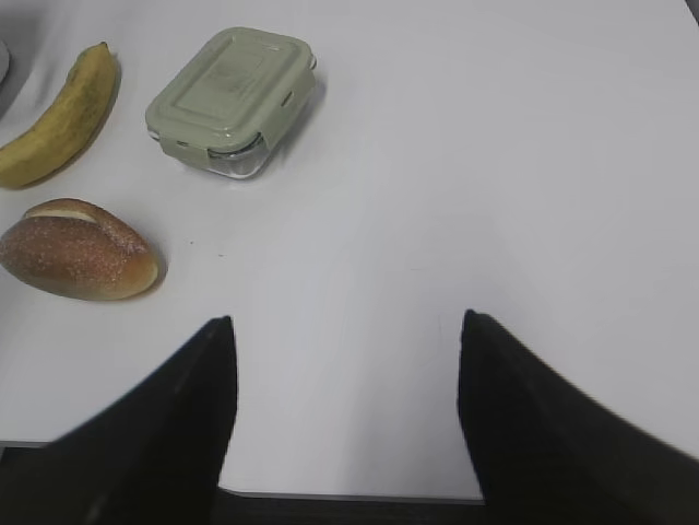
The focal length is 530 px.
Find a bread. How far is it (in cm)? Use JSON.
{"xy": [69, 248], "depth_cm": 35.5}
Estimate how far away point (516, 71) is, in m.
0.50
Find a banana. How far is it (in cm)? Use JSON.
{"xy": [67, 126], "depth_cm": 47.0}
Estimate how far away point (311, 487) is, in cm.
31.3
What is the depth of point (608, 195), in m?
0.41
